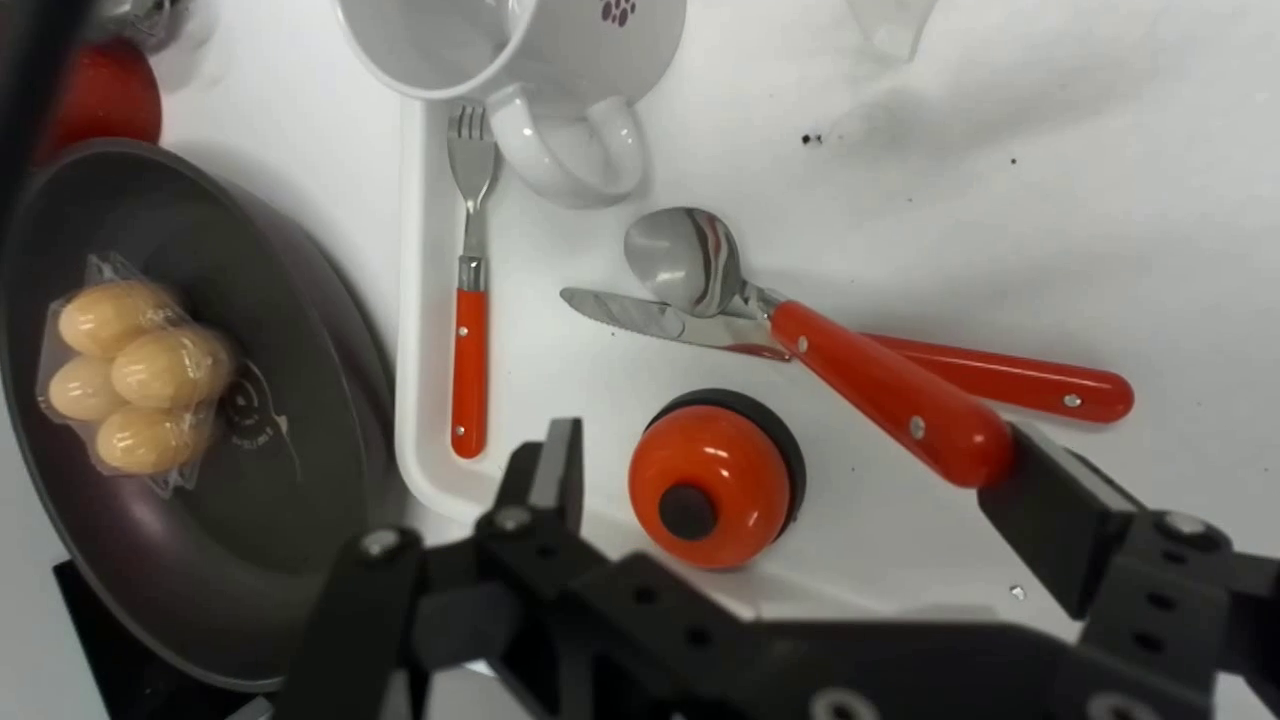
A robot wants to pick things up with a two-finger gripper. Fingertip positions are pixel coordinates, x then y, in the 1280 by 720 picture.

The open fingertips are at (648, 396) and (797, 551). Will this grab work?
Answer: Yes

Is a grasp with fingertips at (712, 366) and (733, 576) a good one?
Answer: Yes

